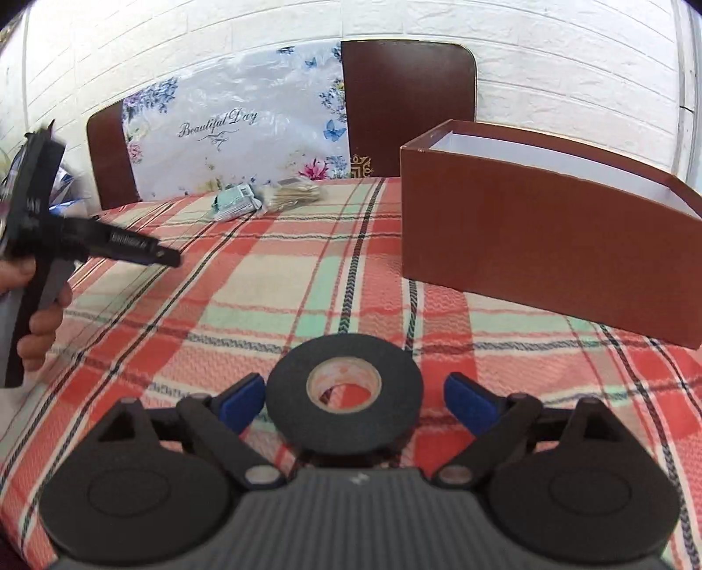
Query: Based on this photo, what's the distance between the point at (402, 420) and the point at (407, 216)?
A: 85 millimeters B: 28 millimeters C: 149 millimeters D: 49 millimeters
Result: C: 149 millimeters
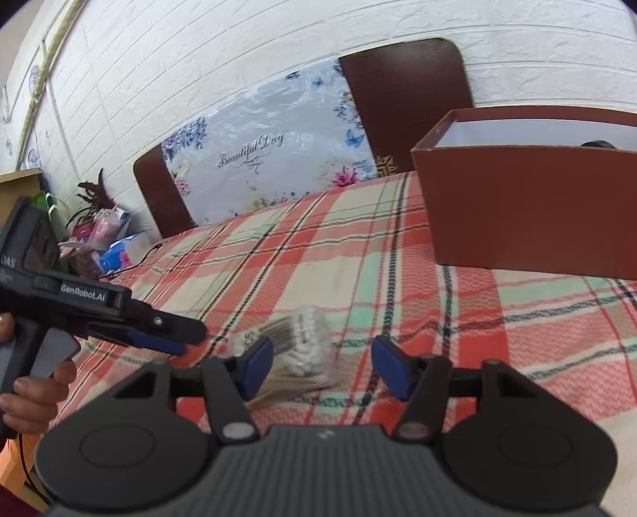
Query: Based on this photo, what's the distance between the point at (553, 188) and the point at (390, 193)?
A: 284 millimeters B: 179 millimeters
Result: A: 284 millimeters
